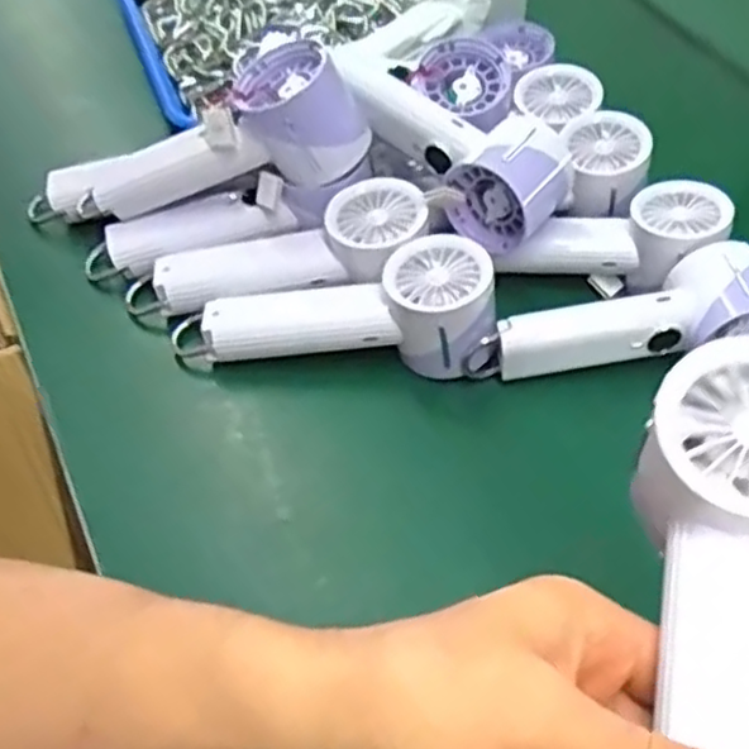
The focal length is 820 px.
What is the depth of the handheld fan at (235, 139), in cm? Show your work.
Edge pixels: (32, 222), (334, 58)
Actual span: about 21.9 cm
Apparent span = sqrt((334 - 32)^2 + (222 - 58)^2) = 344 px
Depth = focal length * actual span / apparent span = 820 * 21.9 / 344 = 52.2 cm
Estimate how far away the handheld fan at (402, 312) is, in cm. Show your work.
Edge pixels: (171, 336), (497, 334)
Actual span: about 19.9 cm
Apparent span = sqrt((497 - 171)^2 + (336 - 334)^2) = 326 px
Depth = focal length * actual span / apparent span = 820 * 19.9 / 326 = 50.1 cm
